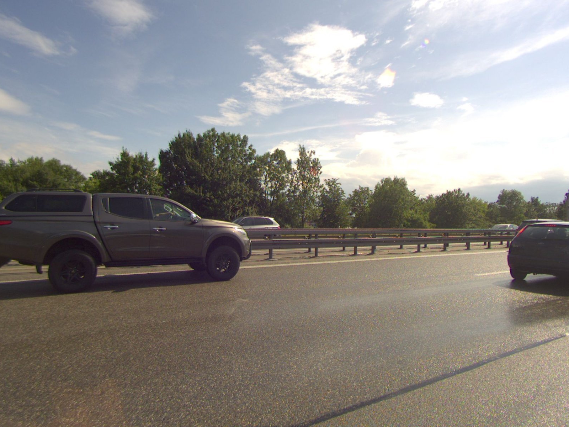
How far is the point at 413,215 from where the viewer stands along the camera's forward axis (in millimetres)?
55834

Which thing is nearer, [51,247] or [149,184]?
[51,247]

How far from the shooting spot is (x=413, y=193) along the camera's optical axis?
228 ft

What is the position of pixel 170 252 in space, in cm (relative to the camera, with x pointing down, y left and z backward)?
(79, 243, -739)

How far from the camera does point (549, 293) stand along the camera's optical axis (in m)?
7.31

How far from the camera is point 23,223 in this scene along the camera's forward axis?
594cm

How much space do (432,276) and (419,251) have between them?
638cm

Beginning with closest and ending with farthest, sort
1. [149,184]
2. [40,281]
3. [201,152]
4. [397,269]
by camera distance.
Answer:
[40,281]
[397,269]
[149,184]
[201,152]

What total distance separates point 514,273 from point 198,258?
25.8ft

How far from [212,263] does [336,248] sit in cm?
942

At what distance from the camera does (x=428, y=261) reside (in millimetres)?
11623

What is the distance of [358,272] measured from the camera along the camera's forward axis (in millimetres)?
8998

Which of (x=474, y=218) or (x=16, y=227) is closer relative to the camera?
(x=16, y=227)

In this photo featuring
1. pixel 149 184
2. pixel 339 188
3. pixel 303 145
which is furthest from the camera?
pixel 339 188

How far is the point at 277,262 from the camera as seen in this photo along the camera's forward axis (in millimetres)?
10647

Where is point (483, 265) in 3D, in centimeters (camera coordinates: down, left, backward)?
(155, -611, -1100)

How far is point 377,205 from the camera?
53.6 meters

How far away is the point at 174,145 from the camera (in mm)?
39919

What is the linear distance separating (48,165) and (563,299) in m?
59.8

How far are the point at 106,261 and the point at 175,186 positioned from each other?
109ft

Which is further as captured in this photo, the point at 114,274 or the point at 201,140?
the point at 201,140

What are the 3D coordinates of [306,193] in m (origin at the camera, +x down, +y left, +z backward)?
(-2.53, -2.80, -45.86)

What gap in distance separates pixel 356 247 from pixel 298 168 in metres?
28.4
